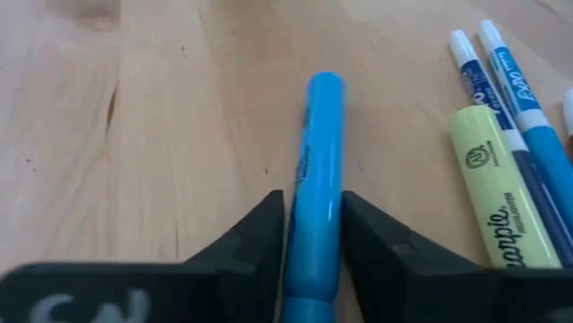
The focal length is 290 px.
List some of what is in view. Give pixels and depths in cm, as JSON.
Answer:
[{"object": "blue marker", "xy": [318, 170], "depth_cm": 9.8}]

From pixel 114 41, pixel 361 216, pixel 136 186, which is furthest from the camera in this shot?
pixel 114 41

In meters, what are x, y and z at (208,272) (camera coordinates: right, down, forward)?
(-0.010, 0.013, 0.035)

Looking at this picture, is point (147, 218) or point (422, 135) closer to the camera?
point (147, 218)

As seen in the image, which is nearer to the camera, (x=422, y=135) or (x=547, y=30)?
(x=422, y=135)

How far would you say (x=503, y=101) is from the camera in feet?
0.438

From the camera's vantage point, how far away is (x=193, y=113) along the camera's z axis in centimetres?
12.8

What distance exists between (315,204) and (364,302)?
1.27 inches

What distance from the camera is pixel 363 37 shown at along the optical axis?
0.163 meters

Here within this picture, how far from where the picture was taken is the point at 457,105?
13.8cm

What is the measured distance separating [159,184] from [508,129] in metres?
0.133

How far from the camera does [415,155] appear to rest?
121 mm

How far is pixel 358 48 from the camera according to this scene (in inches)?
6.20

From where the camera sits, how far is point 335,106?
0.372 feet

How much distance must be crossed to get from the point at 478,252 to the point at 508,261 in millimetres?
12

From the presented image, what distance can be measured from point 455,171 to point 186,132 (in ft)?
0.368

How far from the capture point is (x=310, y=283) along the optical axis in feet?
0.262

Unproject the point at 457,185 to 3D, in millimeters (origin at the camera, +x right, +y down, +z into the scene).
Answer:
(68, 9, 115)
